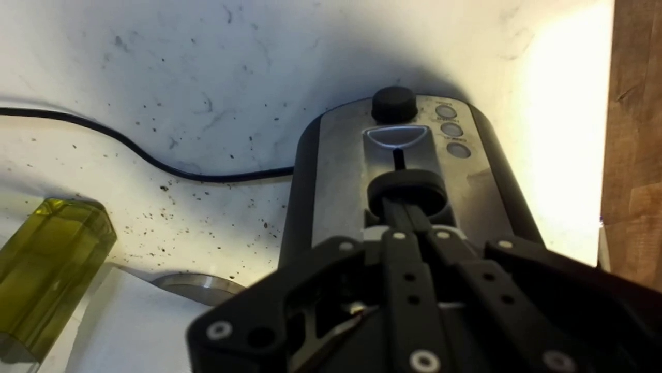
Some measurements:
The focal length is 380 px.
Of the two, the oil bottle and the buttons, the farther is the oil bottle.
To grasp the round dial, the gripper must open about three centimetres.
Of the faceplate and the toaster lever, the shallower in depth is the toaster lever.
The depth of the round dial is twenty-three centimetres.
